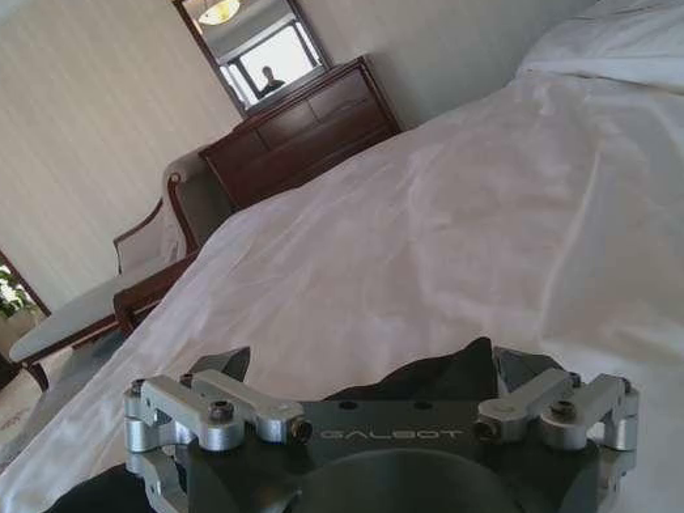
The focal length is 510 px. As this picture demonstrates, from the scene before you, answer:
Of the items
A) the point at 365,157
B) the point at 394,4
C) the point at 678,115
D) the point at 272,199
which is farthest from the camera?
the point at 394,4

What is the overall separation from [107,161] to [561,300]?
3902mm

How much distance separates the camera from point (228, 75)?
339.5 cm

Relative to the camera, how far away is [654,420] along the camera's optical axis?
0.271m

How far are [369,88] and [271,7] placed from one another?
36.20 inches

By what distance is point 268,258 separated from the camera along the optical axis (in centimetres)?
97.7

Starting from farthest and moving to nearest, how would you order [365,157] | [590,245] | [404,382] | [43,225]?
[43,225], [365,157], [590,245], [404,382]

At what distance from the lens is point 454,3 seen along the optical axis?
10.239 feet

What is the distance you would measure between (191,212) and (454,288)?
2801 mm

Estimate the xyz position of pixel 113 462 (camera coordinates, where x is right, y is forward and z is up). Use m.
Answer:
(-0.242, 0.548, -0.218)

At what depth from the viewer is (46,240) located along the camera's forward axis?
4.043 meters

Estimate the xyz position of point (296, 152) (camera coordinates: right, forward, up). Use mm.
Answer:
(-277, 3098, 630)

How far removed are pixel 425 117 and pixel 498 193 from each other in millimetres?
2870

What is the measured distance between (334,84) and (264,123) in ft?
1.566

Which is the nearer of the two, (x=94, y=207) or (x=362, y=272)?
(x=362, y=272)

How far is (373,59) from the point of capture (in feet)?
10.813

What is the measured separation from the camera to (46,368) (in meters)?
4.175

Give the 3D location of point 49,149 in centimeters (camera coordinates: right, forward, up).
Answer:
(-215.6, 375.5, 78.6)

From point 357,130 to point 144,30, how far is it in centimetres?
163.7

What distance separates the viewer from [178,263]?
1790 mm

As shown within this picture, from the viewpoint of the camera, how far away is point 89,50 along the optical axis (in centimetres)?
345.0
